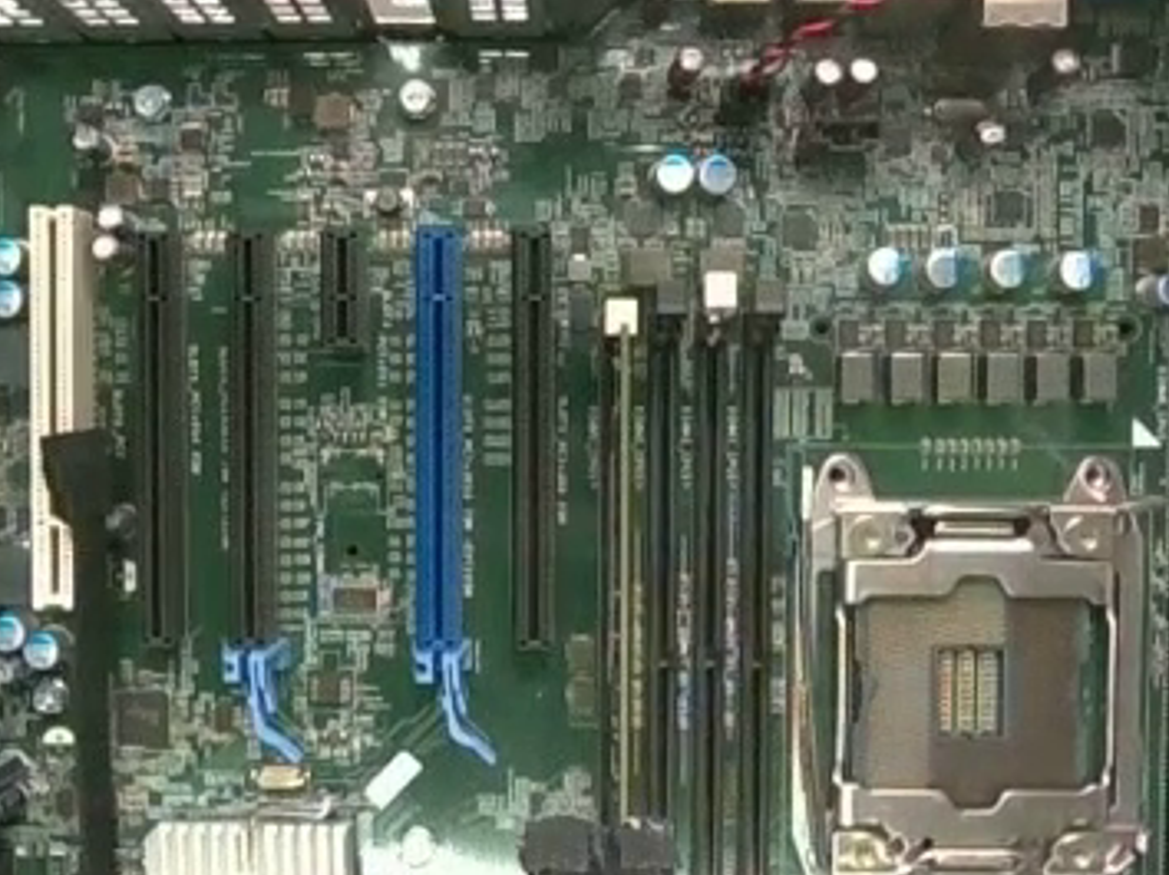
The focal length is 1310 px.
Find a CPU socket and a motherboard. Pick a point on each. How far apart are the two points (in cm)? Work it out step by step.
CPU socket: pixel (965, 701), depth ≈ 28.5 cm
Motherboard: pixel (652, 420), depth ≈ 28.4 cm
Difference across the image ≈ 9.3 cm
Depth difference = 28.5 − 28.4 = 0.1 cm
Total distance = √(difference across the image² + depth difference²) = √(9.3² + 0.1²) = 9.3 cm
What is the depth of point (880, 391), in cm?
28.4
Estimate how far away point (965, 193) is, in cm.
28.4
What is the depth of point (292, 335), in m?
0.288
